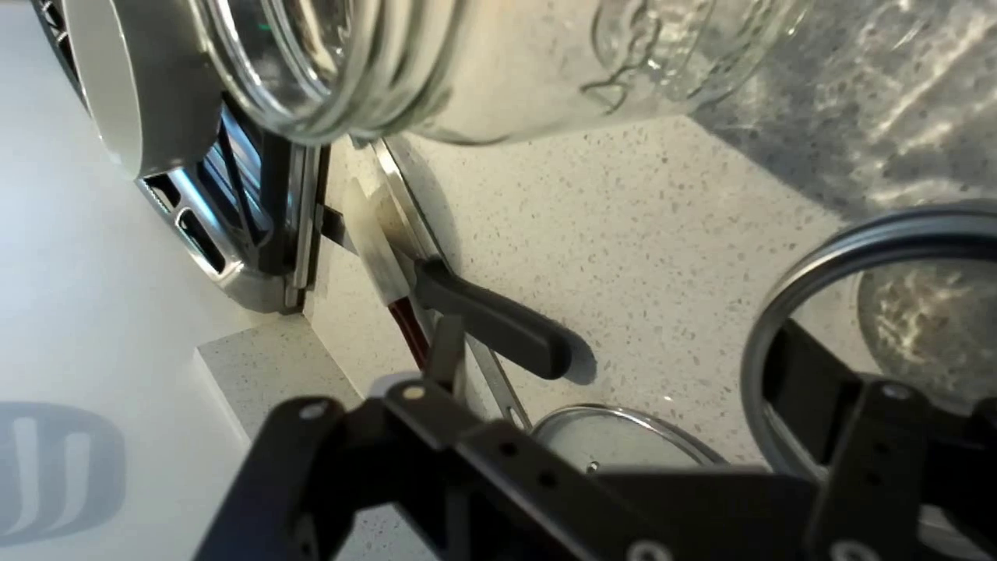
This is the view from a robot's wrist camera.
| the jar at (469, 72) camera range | 0.110 metres |
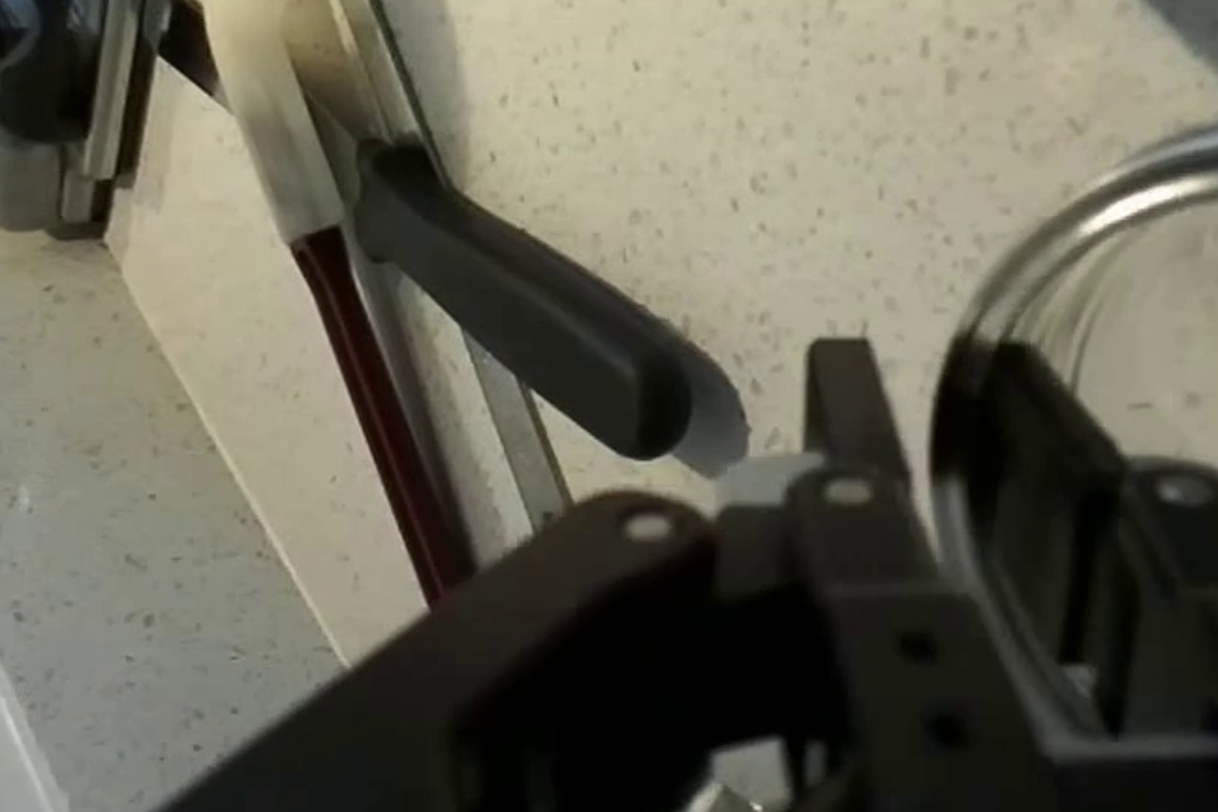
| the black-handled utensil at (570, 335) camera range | 0.321 metres |
